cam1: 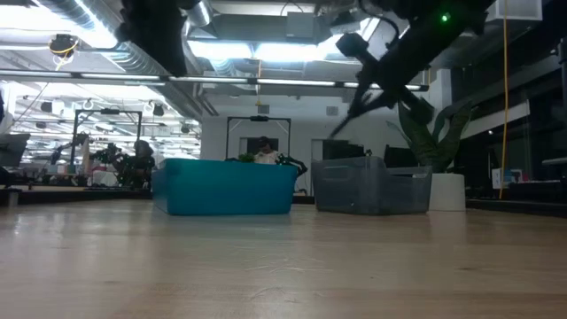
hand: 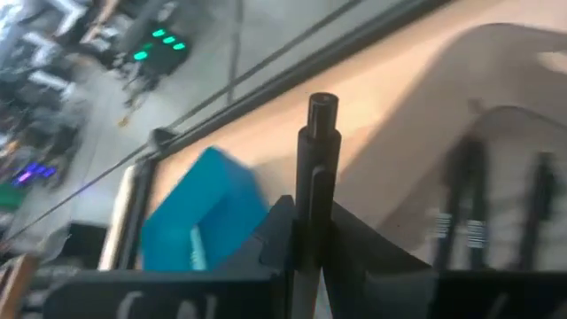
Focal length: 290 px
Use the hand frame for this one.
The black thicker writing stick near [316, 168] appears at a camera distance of 7.0 cm.
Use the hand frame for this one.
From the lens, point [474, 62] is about 18.6 cm away.
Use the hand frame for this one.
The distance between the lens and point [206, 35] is 307.9 cm.
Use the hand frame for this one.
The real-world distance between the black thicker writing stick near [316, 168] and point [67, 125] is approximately 547.2 cm.
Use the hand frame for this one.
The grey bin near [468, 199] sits 20.9 cm from the camera.
